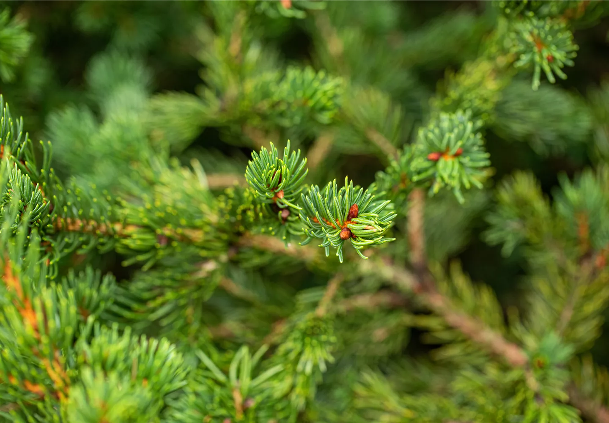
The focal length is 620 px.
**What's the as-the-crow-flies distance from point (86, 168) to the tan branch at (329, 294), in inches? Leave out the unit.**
4.9

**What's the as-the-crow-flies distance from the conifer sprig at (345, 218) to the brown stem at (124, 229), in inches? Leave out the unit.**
3.4

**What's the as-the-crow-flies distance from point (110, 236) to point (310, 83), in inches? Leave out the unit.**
3.7

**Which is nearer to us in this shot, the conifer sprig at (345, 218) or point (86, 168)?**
conifer sprig at (345, 218)

